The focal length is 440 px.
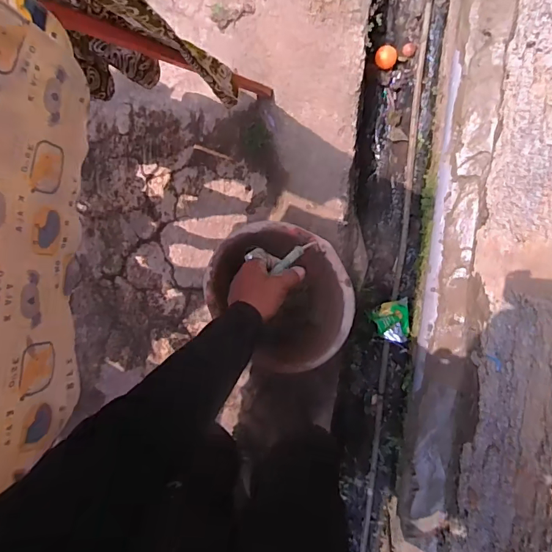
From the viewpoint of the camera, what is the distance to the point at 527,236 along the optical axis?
74.9 cm

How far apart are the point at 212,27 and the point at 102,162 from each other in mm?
463

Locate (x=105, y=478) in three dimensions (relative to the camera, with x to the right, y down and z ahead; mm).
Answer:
(-184, 219, 487)

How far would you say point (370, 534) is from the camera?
1467mm

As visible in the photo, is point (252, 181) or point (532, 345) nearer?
point (532, 345)

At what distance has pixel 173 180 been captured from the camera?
122.2 cm

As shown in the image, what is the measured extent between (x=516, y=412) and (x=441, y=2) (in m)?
1.081

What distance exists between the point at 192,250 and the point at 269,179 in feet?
0.969

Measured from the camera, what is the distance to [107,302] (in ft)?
4.225

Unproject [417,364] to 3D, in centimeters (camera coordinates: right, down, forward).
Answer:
(37.2, 23.3, 116.7)

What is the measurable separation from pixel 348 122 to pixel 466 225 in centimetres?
39.9

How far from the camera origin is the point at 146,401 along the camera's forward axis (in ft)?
1.702

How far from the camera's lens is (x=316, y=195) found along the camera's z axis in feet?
3.852

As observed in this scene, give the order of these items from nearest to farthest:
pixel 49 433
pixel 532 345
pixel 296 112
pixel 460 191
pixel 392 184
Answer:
pixel 49 433 < pixel 532 345 < pixel 460 191 < pixel 296 112 < pixel 392 184

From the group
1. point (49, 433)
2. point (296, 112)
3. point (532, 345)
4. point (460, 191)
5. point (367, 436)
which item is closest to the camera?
point (49, 433)

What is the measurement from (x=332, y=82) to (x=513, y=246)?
2.062 feet

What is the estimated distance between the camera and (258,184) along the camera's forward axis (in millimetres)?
1199

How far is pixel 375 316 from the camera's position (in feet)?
4.397

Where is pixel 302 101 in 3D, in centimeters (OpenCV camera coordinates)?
(7.1, -45.9, 115.7)

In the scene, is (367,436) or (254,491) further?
(367,436)

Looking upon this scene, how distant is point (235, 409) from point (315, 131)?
0.799 meters

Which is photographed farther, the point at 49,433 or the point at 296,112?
the point at 296,112

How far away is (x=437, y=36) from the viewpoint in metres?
1.215
